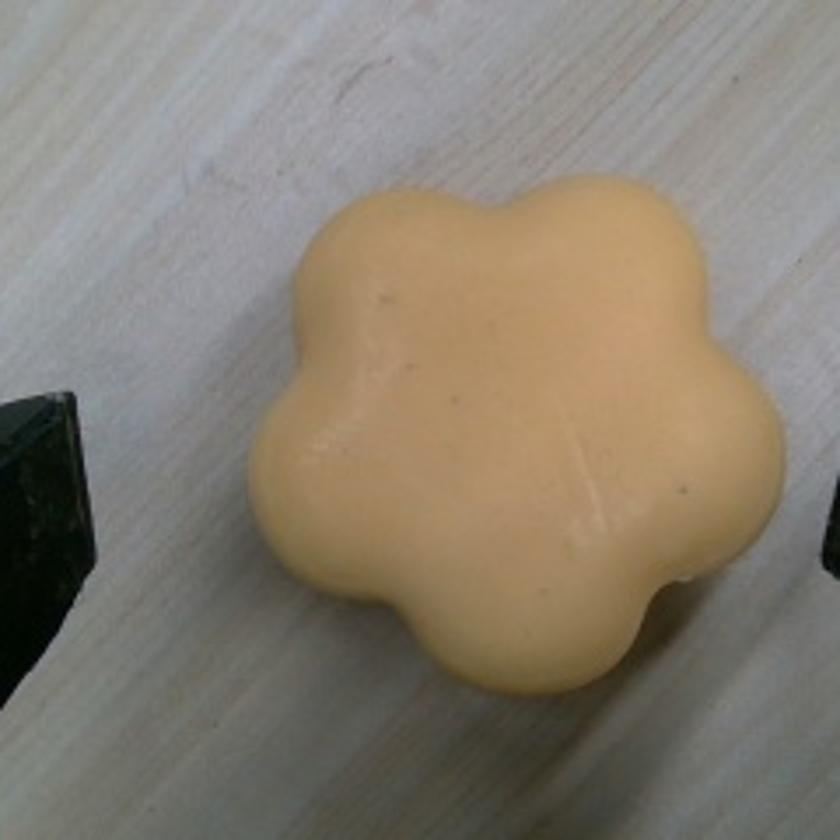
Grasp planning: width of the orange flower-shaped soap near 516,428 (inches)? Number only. 2.4
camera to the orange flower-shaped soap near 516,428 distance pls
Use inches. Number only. 3.3
